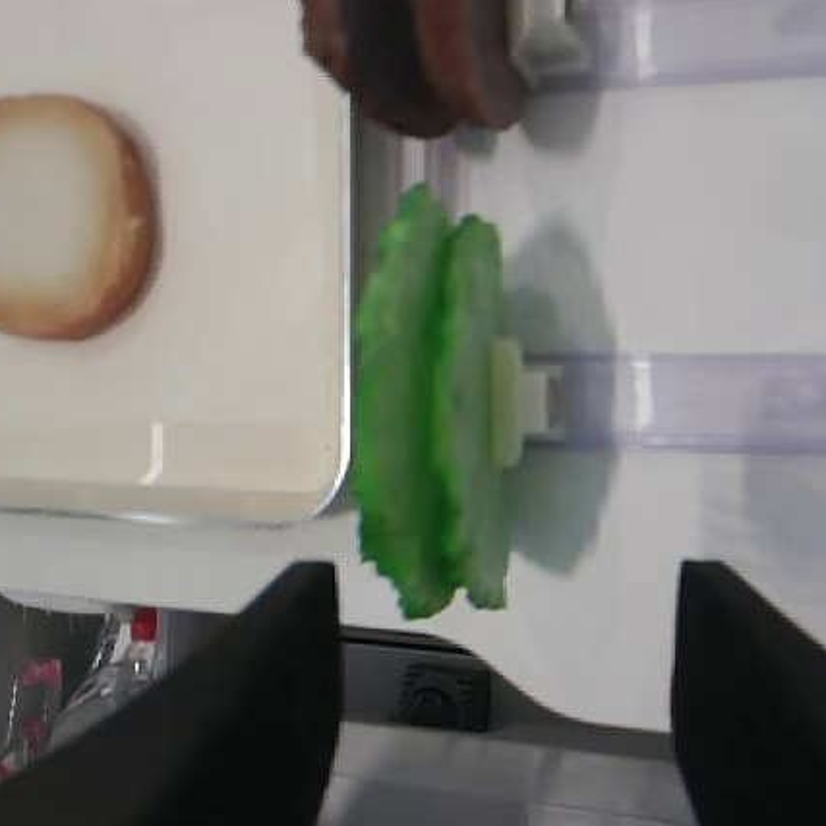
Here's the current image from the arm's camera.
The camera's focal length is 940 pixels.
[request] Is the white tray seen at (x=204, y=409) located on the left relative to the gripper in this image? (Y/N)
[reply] Y.
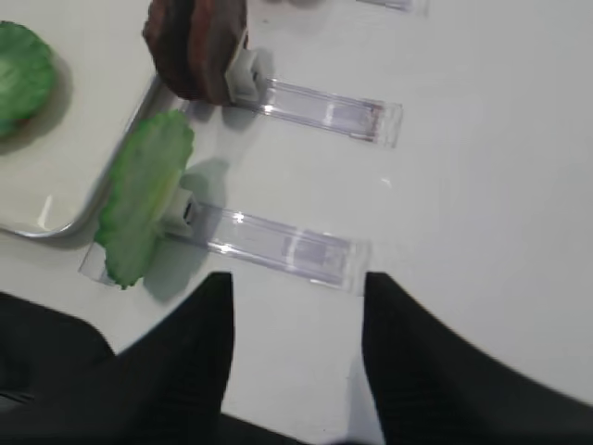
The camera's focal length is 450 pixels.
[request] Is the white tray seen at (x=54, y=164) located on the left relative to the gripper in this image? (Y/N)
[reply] Y.
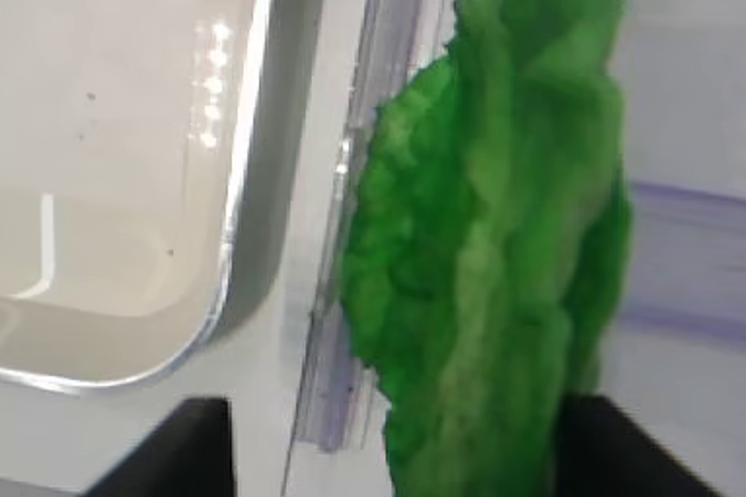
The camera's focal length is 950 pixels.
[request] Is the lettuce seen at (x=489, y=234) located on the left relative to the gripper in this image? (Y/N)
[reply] N.
